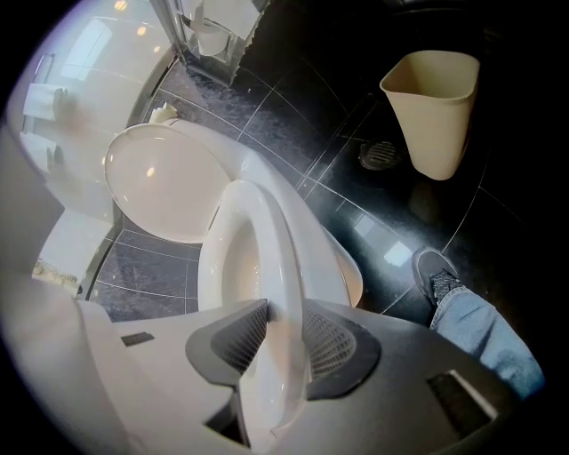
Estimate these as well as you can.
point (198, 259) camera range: 69.7 cm
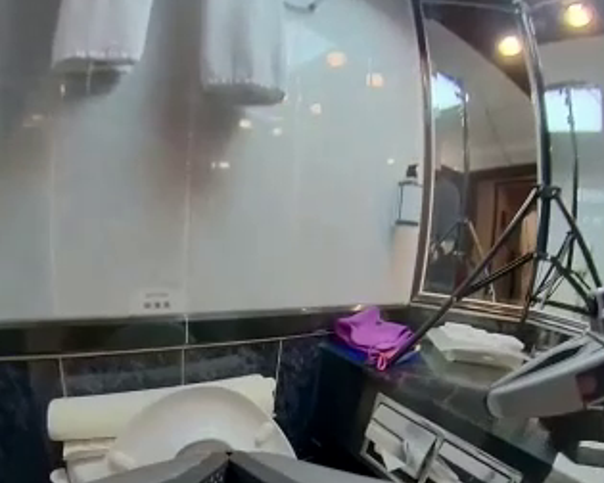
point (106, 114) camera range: 41.1 cm
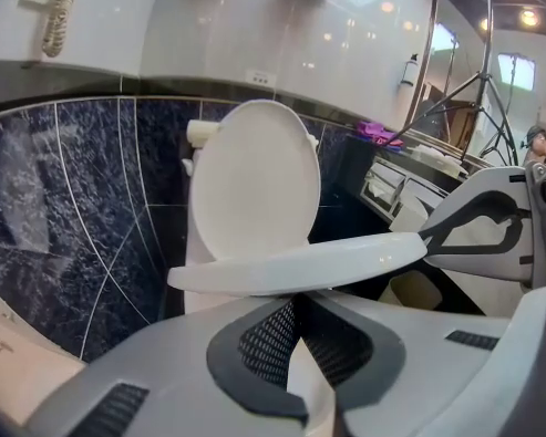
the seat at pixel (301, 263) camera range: 8.7 cm
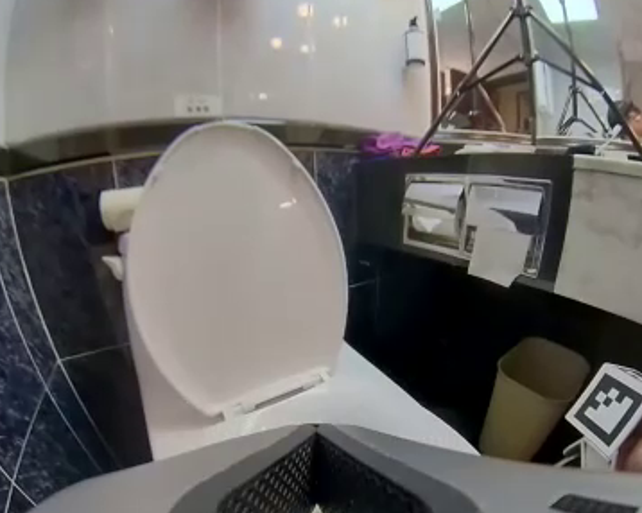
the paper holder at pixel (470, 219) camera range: 49.8 cm
